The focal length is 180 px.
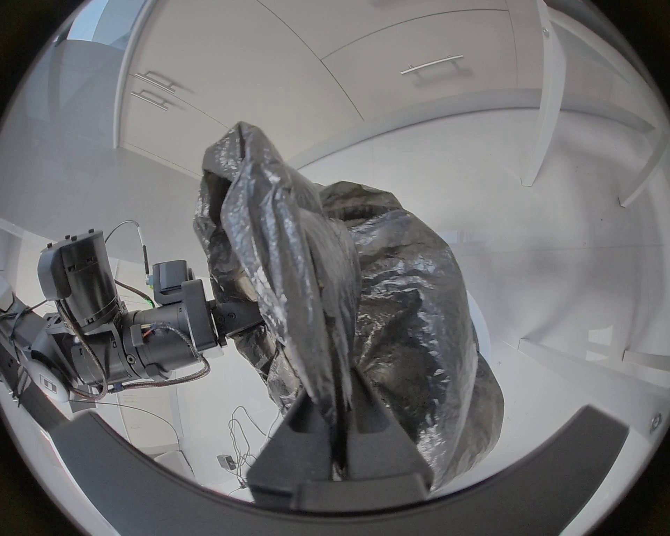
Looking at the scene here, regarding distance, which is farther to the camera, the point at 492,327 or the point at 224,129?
the point at 224,129

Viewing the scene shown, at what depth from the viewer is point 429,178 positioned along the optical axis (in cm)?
42.4

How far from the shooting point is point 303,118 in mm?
448

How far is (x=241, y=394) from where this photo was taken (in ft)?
2.27

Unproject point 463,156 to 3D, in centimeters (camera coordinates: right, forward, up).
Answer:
(34.7, 37.5, 30.1)

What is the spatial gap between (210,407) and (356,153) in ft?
5.33

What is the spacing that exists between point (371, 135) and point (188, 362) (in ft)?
2.48

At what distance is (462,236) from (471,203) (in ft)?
0.29

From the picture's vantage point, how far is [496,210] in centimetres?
31.8

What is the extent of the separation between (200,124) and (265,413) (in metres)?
1.11

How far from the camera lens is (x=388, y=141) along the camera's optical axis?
519 mm

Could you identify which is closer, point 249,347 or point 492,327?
point 249,347

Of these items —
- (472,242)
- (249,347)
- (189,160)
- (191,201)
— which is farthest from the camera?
(191,201)

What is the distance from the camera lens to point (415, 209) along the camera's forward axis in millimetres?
434

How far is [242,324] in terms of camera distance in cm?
14.4

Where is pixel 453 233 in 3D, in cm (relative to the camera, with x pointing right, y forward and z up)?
(27.5, 37.0, 8.2)

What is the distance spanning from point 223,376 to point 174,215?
85.7 cm

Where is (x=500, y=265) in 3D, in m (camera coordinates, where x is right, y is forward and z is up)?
(0.350, 0.300, 0.006)

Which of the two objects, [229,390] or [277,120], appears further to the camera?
[229,390]

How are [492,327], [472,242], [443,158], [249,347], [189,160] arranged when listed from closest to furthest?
1. [249,347]
2. [492,327]
3. [472,242]
4. [443,158]
5. [189,160]

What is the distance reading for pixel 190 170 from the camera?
637mm

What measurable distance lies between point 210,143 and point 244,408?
1.15 meters

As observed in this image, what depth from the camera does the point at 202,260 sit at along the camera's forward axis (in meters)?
0.76
